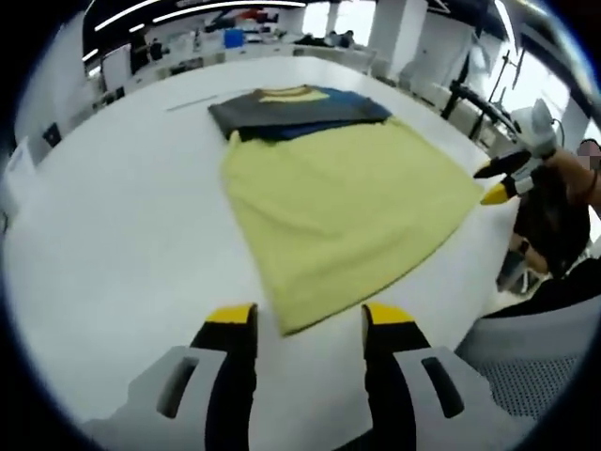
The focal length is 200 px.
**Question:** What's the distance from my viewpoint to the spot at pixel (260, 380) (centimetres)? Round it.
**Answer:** Approximately 9cm

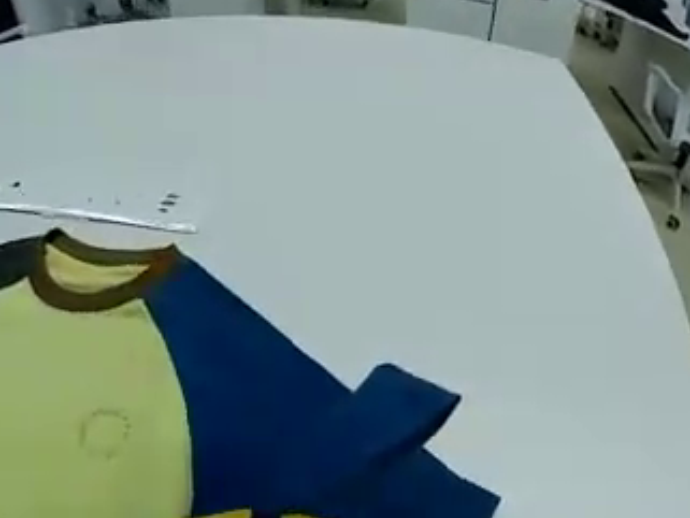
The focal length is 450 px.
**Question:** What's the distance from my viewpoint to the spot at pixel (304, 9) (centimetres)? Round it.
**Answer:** Approximately 326cm

